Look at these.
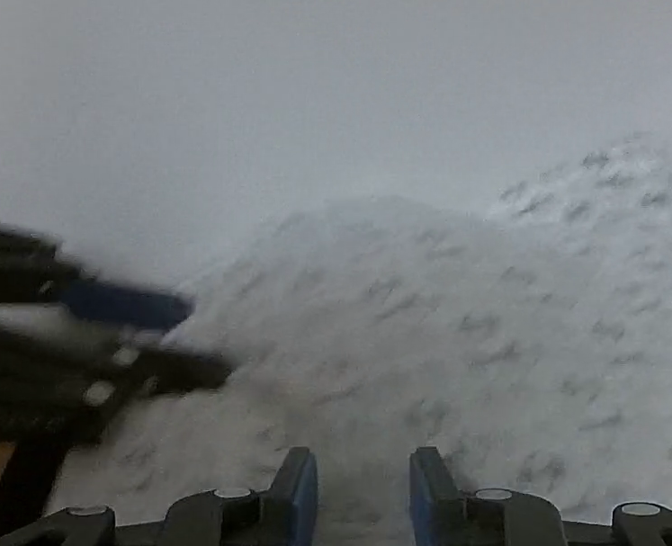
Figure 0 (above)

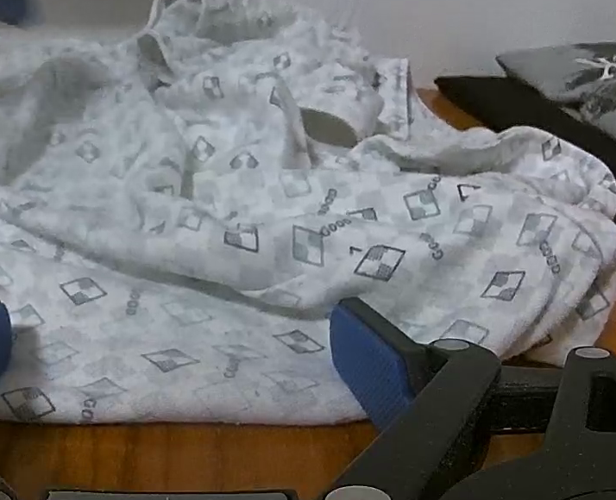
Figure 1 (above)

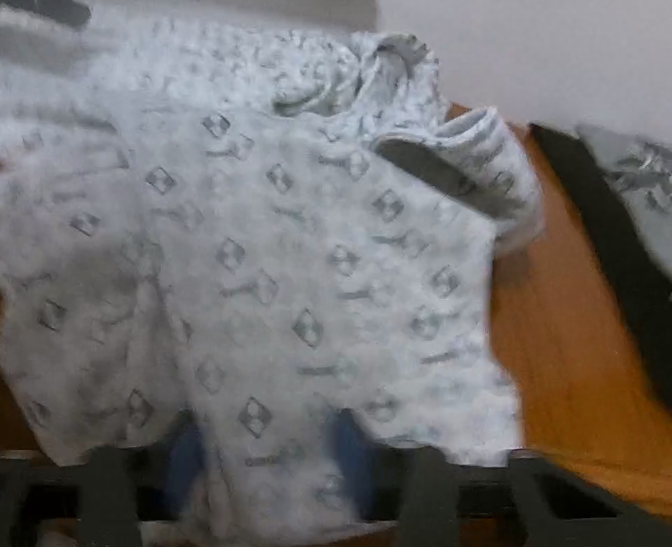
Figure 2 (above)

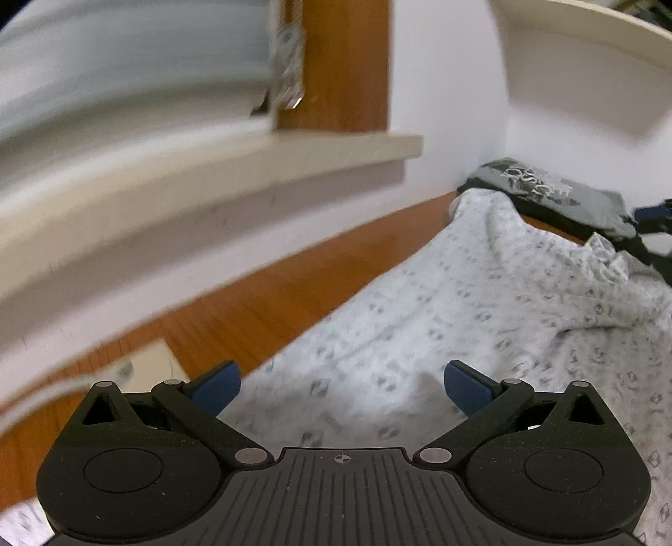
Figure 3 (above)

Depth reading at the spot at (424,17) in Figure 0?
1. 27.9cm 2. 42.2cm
1
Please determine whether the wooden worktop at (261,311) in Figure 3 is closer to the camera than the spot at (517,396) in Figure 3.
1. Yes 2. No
2
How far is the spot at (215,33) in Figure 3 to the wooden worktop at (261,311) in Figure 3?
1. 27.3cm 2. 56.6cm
1
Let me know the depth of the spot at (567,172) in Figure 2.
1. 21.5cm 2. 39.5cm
2
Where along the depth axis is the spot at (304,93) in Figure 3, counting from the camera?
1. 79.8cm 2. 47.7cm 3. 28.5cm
3
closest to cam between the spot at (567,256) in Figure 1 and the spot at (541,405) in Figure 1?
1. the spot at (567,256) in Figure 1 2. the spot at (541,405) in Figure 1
2
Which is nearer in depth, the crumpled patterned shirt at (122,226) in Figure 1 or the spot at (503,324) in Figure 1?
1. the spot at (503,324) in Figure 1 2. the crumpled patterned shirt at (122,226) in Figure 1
1
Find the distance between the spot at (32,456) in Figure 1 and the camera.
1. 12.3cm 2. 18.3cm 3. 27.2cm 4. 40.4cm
1
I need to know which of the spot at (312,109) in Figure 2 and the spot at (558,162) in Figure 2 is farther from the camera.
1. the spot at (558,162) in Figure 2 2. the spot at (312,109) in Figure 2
1
